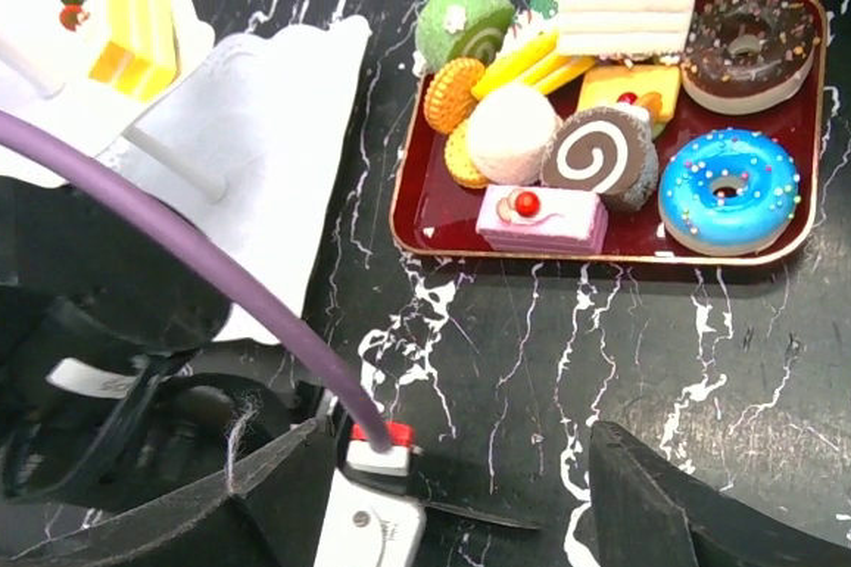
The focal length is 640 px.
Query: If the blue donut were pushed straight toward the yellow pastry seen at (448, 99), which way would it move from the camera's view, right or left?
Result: Left
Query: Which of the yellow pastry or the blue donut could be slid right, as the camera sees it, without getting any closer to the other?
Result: The blue donut
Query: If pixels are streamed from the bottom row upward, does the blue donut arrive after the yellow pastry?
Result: No
